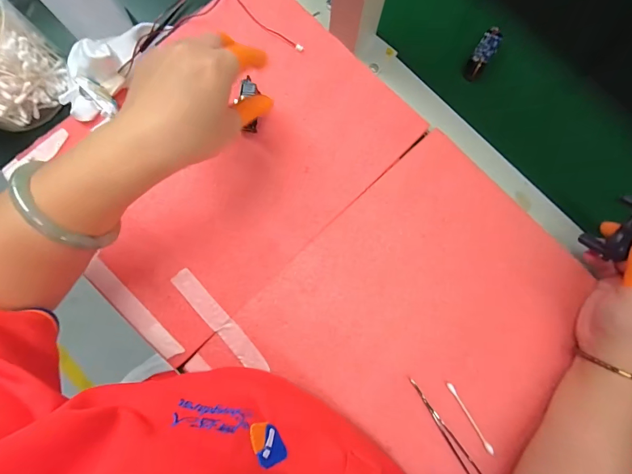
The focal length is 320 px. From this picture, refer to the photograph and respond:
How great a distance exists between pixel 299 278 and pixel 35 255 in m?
0.204

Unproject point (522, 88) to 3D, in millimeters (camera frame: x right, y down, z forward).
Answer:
(378, -272, 595)

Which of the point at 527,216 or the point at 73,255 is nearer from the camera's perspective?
the point at 73,255

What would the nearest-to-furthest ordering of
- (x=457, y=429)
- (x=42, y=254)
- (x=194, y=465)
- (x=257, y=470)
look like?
(x=194, y=465), (x=257, y=470), (x=42, y=254), (x=457, y=429)

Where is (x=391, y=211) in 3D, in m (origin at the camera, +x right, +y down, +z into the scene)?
(0.077, -0.026, 0.331)

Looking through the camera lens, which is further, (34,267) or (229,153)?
(229,153)

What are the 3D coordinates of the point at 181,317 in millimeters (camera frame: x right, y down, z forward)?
(-129, 77, 313)

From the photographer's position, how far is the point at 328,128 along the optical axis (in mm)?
339

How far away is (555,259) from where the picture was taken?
0.318 metres

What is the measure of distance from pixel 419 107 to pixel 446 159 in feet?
0.213

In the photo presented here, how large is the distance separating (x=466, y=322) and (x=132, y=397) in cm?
28.8

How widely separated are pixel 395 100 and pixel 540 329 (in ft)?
0.894

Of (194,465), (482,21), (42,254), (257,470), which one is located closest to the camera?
(194,465)

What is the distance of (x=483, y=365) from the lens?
31.7 cm

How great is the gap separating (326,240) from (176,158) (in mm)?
161

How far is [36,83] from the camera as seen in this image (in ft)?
1.062

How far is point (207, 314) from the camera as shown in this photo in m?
0.314

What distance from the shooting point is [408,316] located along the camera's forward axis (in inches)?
12.64

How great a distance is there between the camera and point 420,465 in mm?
302

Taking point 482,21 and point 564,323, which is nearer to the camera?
point 564,323

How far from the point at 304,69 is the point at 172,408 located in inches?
12.81

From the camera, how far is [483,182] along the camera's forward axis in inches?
13.09

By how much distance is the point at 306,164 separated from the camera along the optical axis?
13.22 inches
